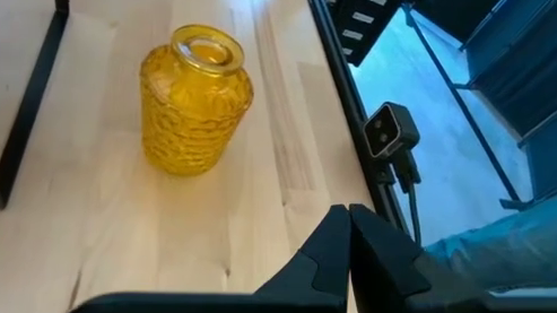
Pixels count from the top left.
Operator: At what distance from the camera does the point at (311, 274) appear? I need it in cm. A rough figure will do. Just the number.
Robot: 6
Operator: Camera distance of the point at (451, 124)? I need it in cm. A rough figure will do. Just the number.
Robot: 208
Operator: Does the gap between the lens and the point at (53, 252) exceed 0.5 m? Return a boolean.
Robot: False
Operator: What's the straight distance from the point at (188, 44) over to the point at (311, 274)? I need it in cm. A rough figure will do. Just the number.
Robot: 20
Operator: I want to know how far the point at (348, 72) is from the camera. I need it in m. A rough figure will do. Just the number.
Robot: 0.46
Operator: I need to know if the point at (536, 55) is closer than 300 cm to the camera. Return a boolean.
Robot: True
